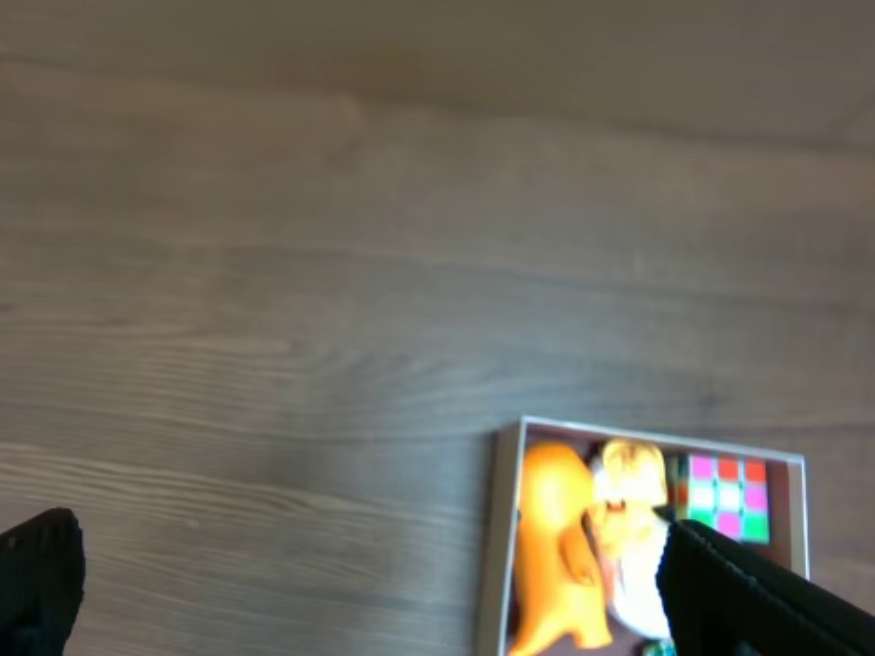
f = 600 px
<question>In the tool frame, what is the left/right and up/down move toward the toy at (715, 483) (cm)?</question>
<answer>right 24.6, down 21.5</answer>
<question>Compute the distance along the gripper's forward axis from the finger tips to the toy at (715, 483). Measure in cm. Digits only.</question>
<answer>26.3</answer>
